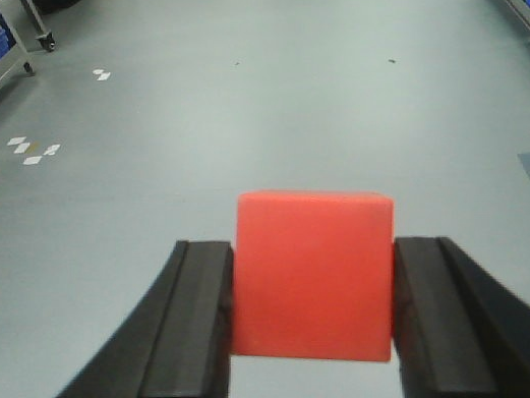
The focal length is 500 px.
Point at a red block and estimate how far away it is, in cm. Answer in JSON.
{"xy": [314, 256], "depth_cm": 11.6}
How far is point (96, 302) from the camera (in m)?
1.369
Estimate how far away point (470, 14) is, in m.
2.293
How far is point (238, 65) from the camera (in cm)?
227.3
